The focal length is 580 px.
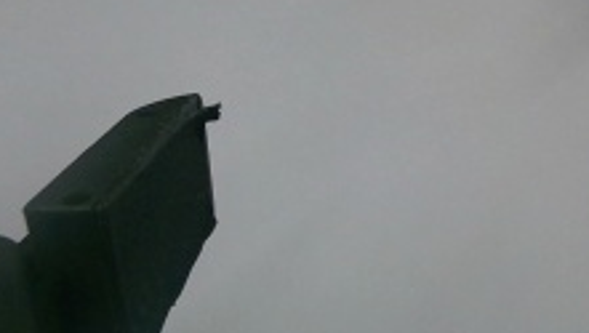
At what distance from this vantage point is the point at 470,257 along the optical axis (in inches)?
8.43

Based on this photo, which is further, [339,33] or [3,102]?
[339,33]

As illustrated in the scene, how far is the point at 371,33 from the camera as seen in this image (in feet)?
1.070

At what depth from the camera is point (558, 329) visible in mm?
190

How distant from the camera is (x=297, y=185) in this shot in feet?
0.808

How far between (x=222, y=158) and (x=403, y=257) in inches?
3.64

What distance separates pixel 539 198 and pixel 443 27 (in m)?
0.135

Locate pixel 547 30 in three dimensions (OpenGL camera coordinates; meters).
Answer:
(0.149, 0.080, -0.322)

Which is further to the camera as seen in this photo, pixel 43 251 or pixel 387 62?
pixel 387 62

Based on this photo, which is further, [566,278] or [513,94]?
[513,94]

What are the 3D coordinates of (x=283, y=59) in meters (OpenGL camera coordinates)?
(-0.005, 0.057, -0.311)

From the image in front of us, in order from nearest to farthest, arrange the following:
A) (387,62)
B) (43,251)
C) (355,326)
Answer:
1. (43,251)
2. (355,326)
3. (387,62)

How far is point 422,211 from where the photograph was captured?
23.1cm

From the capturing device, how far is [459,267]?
0.211 meters

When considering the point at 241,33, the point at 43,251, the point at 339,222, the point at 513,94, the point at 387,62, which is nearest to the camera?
the point at 43,251

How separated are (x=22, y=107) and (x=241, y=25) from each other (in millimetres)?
119

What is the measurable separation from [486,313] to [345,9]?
212 millimetres

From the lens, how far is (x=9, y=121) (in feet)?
0.939

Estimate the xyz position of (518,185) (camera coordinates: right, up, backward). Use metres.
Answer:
(0.096, -0.008, -0.238)

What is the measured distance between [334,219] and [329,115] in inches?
2.52

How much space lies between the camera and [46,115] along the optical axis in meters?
0.288

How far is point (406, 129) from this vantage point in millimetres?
268

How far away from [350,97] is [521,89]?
0.088m
